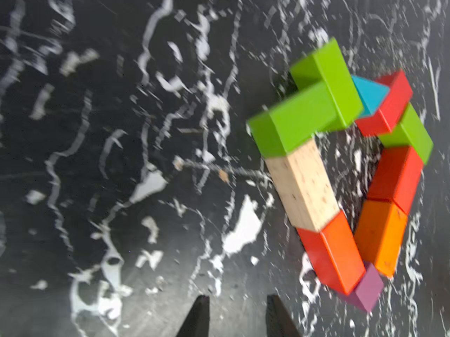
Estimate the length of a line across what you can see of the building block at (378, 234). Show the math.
Real span ≈ 5.6 cm
Opposite edges: (371, 263), (387, 201)
Span in pixels = sqrt((387 - 371)^2 + (263 - 201)^2) = 64 px
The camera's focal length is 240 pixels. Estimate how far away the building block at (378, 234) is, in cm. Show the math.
Depth = focal length * real span / span in pixels = 240 * 5.6 / 64 = 21.0 cm
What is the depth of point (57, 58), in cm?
12.3
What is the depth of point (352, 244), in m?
0.189
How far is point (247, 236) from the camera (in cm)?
17.7
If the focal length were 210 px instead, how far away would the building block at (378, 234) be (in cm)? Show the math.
Depth = focal length * real span / span in pixels = 210 * 5.6 / 64 = 18.4 cm
